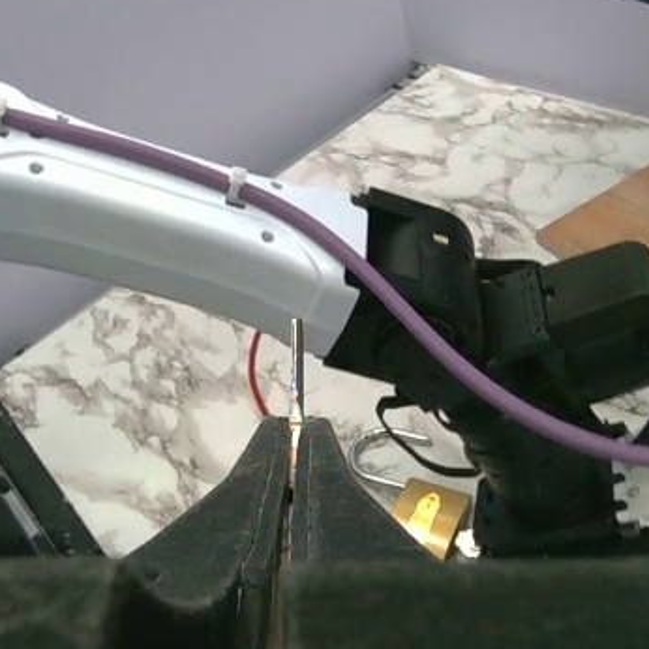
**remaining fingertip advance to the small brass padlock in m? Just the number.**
0.168

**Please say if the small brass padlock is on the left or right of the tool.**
right

